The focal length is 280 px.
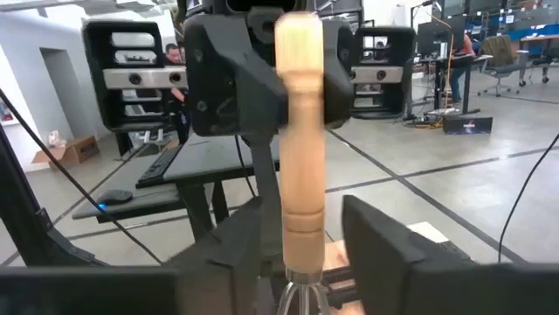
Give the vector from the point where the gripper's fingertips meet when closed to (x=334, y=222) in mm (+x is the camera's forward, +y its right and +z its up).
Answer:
(2248, 465, -504)

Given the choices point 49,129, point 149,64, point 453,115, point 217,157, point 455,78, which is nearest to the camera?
point 149,64

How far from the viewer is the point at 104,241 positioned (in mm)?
2513

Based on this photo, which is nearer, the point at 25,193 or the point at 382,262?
the point at 382,262

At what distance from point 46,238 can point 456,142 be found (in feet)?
13.65

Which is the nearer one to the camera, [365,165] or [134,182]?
[134,182]

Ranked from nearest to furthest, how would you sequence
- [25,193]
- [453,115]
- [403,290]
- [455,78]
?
1. [403,290]
2. [25,193]
3. [453,115]
4. [455,78]

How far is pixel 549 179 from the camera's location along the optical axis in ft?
8.15

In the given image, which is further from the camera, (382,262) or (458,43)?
(458,43)

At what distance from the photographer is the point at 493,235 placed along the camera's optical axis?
1.93 m

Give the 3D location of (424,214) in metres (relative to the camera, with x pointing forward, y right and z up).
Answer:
(2.286, 1.194, -0.446)

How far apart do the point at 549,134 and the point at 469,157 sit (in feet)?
3.98

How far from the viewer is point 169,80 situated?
0.16 meters

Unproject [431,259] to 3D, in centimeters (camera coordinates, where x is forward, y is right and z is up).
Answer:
(6.1, 3.4, -2.2)

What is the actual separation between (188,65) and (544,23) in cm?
749.0

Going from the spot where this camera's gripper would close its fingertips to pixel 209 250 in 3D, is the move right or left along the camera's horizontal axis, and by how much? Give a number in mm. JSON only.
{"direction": "left", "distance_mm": 26}

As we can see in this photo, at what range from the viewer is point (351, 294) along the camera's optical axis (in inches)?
21.28

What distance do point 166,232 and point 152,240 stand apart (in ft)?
0.42

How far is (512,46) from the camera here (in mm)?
5084

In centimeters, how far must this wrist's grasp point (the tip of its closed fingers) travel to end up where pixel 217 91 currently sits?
7.7

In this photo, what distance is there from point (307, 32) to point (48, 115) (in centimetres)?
611.1

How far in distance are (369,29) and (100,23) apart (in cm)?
15.1

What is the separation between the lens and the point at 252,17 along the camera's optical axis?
0.17 m

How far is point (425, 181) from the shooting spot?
109.53 inches

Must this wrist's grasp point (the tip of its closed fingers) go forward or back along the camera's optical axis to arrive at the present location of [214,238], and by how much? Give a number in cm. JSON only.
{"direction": "back", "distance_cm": 3.9}

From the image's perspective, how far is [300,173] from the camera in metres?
0.10

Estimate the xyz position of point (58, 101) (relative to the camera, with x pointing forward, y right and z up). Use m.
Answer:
(4.991, -3.888, 1.027)
